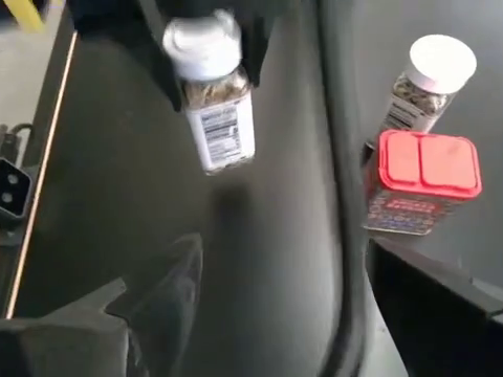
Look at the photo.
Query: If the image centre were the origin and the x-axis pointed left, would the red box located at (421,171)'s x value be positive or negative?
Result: Negative
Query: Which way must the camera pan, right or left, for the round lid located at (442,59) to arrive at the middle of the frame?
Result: Right
